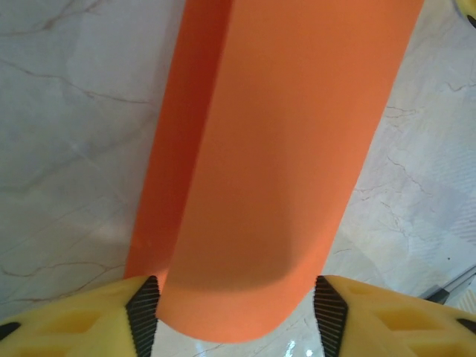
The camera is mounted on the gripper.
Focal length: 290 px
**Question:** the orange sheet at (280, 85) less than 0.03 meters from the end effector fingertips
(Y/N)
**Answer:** N

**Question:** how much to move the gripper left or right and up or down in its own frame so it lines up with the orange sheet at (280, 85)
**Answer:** right by 0.013 meters; up by 0.059 meters

